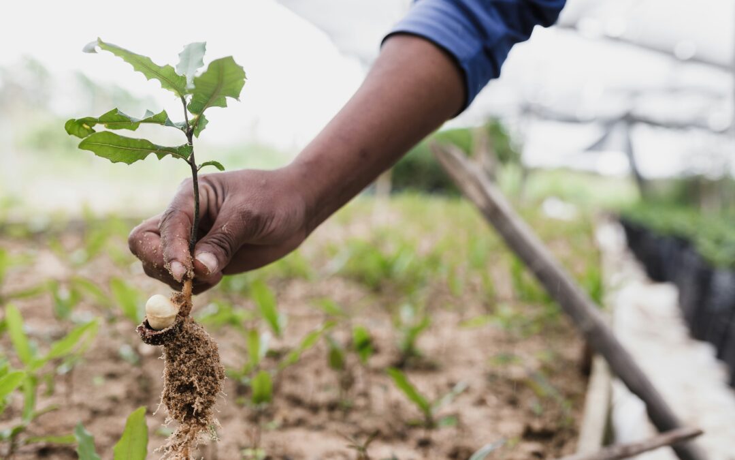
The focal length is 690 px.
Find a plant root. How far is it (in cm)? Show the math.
Pixel: (187, 377)
Opposite edges: (184, 283), (192, 457)
Size in pixels = √((192 - 184)² + (457 - 283)²) = 174 px
Real size ≈ 12.3 cm
Depth = focal length × real size / size in pixels = 690 × 12.3 / 174 = 48.8 cm
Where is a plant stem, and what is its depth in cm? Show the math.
Pixel: (193, 181)
Opposite edges: (183, 97), (192, 275)
Size in pixels = √((192 - 183)² + (275 - 97)²) = 178 px
Real size ≈ 11.7 cm
Depth = focal length × real size / size in pixels = 690 × 11.7 / 178 = 45.4 cm
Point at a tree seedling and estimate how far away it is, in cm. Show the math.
Pixel: (182, 336)
Opposite edges: (162, 67), (188, 456)
Size in pixels = √((188 - 162)² + (456 - 67)²) = 390 px
Real size ≈ 25.9 cm
Depth = focal length × real size / size in pixels = 690 × 25.9 / 390 = 45.8 cm
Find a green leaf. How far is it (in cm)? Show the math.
Pixel: (116, 122)
Opposite edges: (64, 127), (175, 123)
Size in pixels = √((175 - 64)² + (127 - 123)²) = 111 px
Real size ≈ 7.2 cm
Depth = focal length × real size / size in pixels = 690 × 7.2 / 111 = 44.8 cm
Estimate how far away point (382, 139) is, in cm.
59.7
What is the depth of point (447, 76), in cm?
62.0
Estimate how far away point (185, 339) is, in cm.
48.4
